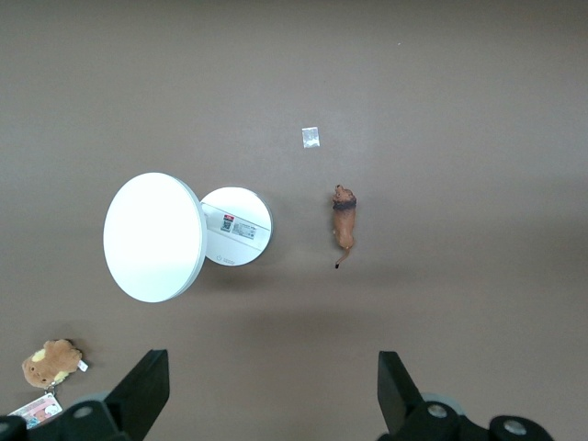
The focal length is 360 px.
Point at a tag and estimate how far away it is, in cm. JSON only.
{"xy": [35, 412], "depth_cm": 57.6}
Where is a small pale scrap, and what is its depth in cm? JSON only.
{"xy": [310, 141], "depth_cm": 54.4}
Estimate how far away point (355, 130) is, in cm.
54.2
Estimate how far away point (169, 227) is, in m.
0.31
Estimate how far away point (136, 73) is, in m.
0.54
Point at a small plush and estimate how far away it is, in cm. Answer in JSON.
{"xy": [51, 363], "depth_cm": 54.2}
